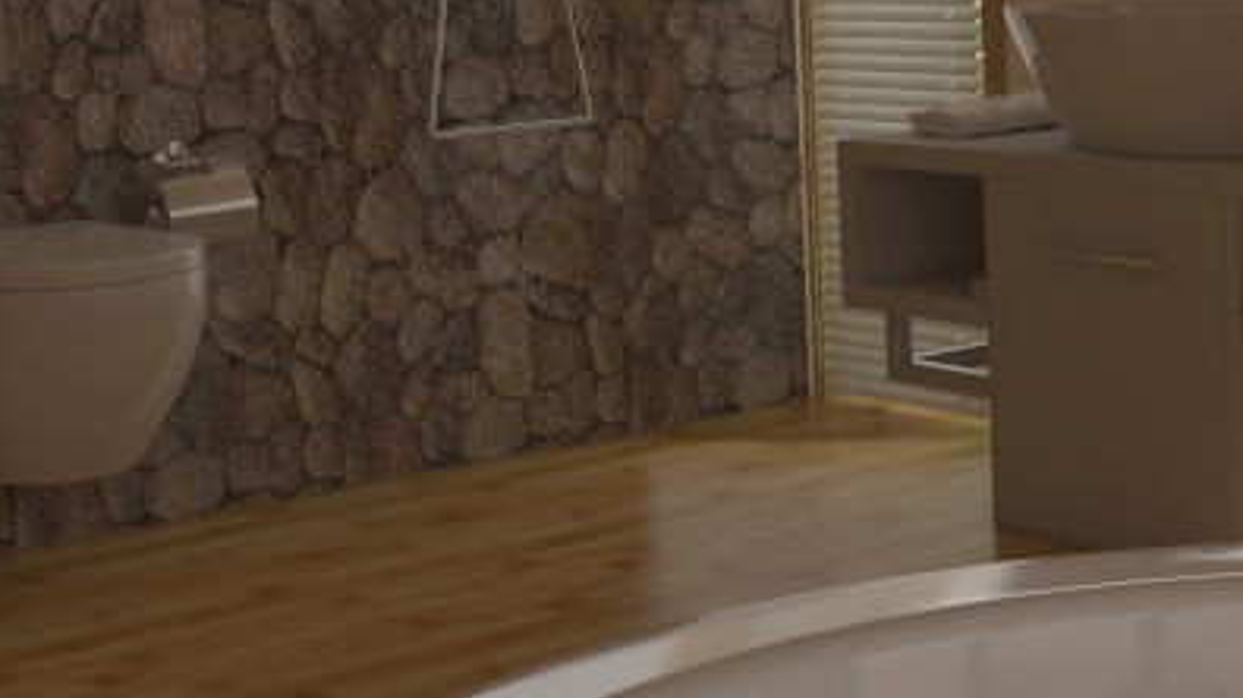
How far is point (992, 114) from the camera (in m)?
4.341
